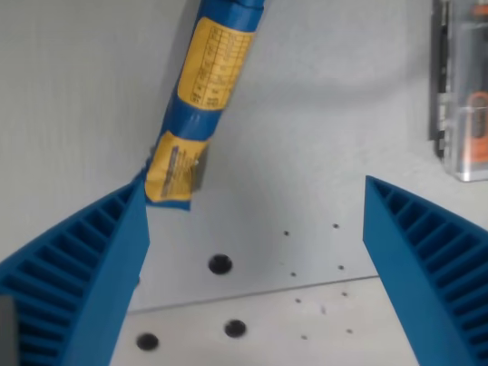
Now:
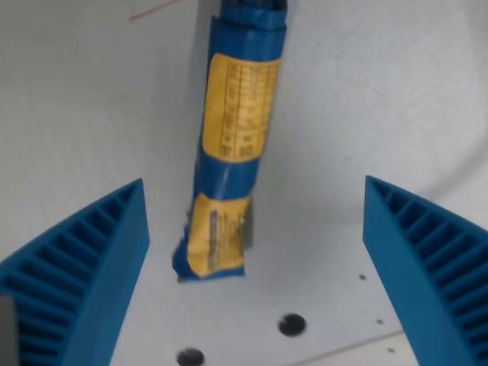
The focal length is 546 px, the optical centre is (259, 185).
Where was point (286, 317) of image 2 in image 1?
[216, 257]
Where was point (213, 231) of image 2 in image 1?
[172, 163]
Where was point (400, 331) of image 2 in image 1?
[308, 286]
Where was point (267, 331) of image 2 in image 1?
[198, 267]
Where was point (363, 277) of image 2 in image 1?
[287, 233]
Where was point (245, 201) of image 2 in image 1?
[203, 144]
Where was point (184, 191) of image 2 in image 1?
[152, 129]
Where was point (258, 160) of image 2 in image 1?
[220, 112]
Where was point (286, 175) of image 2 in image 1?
[240, 133]
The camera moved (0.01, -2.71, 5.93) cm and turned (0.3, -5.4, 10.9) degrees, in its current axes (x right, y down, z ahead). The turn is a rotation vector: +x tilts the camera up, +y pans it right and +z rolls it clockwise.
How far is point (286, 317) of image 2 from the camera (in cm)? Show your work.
Match in image 1: (216, 257)
Lens distortion: small
With the camera's turn undone = (216, 257) rotated by (-0.3, 5.4, -10.9) degrees = (282, 262)
Shift in y = 262 - 317 = -55 px
Pixels from centre = 262 - 185 = 77 px
Depth = (focal length * move down - pixels from centre * move ahead) / shift = (546 * (-2.71) - 77 * 5.93) / (-55) = (-1479.66 - 456.61) / (-55) = -1936.27 / (-55) = 35.2 cm
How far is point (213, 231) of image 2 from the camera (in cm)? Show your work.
Match in image 1: (172, 163)
Lens distortion: small
With the camera's turn undone = (172, 163) rotated by (-0.3, 5.4, -10.9) degrees = (222, 178)
Shift in y = 178 - 231 = -53 px
Pixels from centre = 178 - 185 = -7 px
Depth = (focal length * move down - pixels from centre * move ahead) / shift = (546 * (-2.71) - (-7) * 5.93) / (-53) = (-1479.66 - (-41.51)) / (-53) = -1438.15 / (-53) = 27.1 cm
